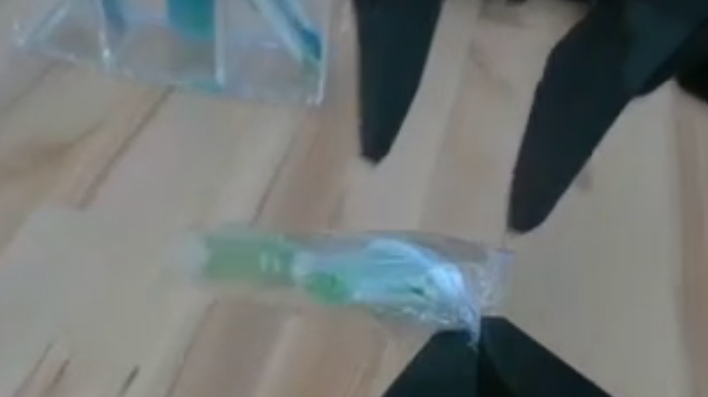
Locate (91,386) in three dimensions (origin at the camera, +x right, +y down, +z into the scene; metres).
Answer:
(-0.103, 0.074, 0.303)

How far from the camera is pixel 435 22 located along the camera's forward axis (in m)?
0.154

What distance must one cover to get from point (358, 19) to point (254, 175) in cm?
23.1

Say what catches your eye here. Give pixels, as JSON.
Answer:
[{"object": "slim green toothbrush", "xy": [340, 275]}]

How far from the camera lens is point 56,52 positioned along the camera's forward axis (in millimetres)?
451

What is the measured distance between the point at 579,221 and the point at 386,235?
108mm

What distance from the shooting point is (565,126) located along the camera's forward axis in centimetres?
15.8

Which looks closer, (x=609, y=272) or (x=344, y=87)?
(x=609, y=272)

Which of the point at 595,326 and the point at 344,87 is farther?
the point at 344,87

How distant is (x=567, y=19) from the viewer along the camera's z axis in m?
0.552

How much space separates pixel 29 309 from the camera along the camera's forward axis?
12.81 inches

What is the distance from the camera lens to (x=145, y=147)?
0.403m

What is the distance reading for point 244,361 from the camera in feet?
1.041

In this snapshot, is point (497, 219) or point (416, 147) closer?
point (497, 219)

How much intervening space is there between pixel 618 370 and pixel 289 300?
15.3 cm

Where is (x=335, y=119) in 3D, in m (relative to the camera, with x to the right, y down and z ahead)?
(-0.010, -0.045, 0.438)

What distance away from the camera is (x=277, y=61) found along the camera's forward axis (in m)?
0.452

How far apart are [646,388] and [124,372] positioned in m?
0.224
